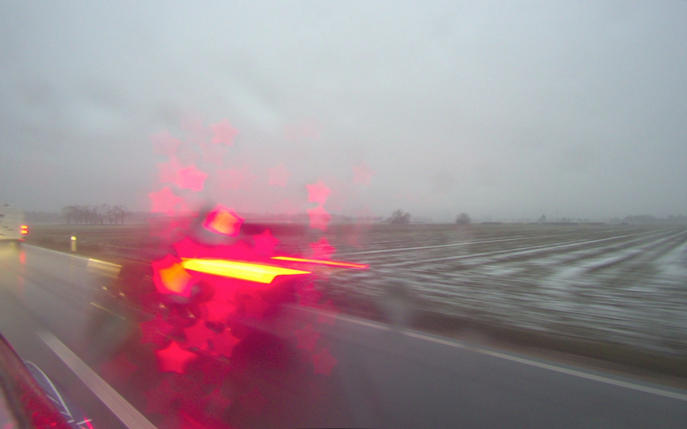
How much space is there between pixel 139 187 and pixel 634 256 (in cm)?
3369

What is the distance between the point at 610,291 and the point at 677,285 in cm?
345

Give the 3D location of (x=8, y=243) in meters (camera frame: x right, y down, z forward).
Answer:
(-18.98, 1.70, 20.55)

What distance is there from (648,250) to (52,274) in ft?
140

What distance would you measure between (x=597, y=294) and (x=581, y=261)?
505 inches

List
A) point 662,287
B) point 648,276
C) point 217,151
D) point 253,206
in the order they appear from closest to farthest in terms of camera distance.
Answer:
point 217,151
point 253,206
point 662,287
point 648,276

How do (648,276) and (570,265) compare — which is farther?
(570,265)

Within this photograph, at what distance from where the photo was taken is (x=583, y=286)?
14107mm

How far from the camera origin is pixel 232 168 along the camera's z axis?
2918mm

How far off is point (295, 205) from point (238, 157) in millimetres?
619

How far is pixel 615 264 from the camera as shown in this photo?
2207 cm

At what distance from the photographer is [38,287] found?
26.4 feet

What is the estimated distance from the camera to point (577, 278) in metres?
16.2

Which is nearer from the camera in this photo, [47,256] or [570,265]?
[47,256]

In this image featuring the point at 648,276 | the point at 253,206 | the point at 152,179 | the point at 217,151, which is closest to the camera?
the point at 152,179

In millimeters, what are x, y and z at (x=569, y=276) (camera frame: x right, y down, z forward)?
(10808, 2877, 16693)

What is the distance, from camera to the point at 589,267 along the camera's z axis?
67.0 ft

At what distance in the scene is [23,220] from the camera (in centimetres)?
2117

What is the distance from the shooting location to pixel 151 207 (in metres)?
2.89

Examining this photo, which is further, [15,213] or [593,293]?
[15,213]

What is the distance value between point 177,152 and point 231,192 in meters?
0.74

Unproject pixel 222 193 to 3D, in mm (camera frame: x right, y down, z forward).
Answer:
(-985, -162, 3041)

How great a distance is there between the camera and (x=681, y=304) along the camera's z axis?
10978 millimetres
